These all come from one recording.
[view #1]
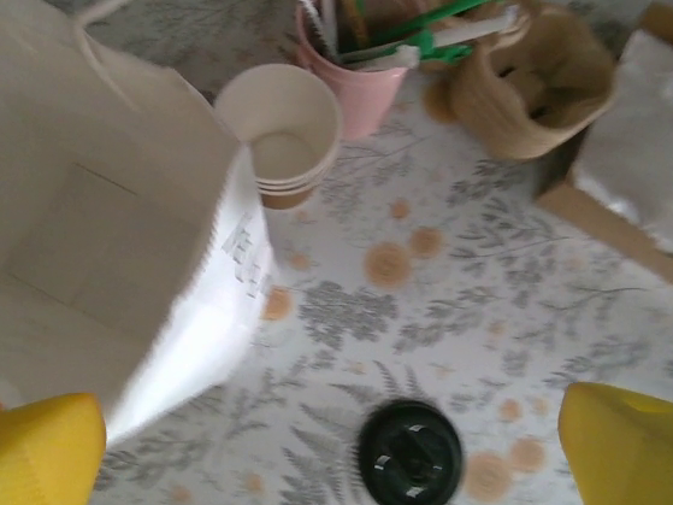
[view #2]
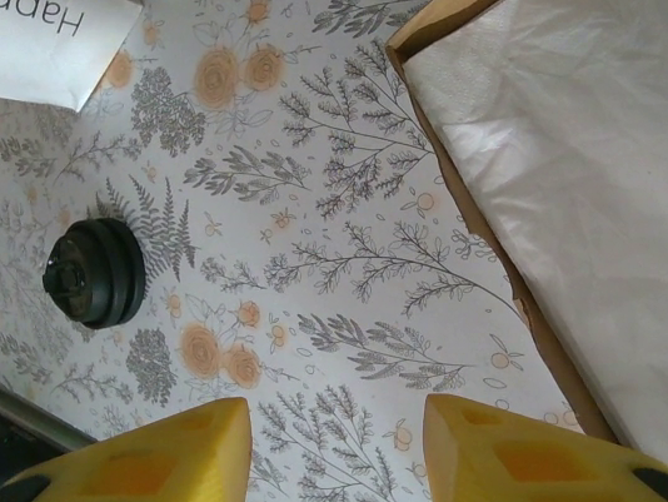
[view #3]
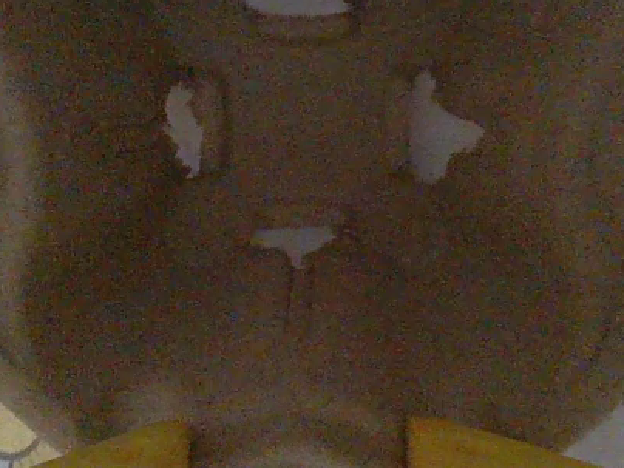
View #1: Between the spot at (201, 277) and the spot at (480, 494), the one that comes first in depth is the spot at (201, 277).
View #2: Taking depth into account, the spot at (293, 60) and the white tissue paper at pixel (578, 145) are 17.8 cm apart.
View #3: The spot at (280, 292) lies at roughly 10.6 cm from the camera.
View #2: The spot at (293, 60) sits 29.7 cm from the camera.
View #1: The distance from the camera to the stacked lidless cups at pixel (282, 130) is 39.6 cm.
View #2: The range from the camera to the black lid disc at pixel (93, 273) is 36.4 cm.
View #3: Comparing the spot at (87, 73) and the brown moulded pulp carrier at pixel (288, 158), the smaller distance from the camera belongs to the spot at (87, 73).
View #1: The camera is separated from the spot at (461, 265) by 43.1 cm.
